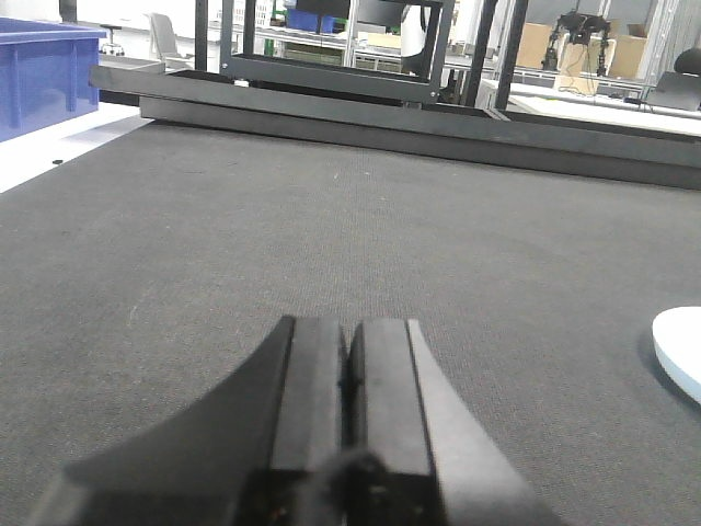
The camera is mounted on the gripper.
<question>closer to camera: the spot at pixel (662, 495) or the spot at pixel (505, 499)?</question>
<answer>The spot at pixel (505, 499).</answer>
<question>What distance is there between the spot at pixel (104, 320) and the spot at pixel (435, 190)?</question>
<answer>530 mm.</answer>
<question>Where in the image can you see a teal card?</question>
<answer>Can't see any teal card.</answer>
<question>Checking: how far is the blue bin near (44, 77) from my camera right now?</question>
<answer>861 mm.</answer>
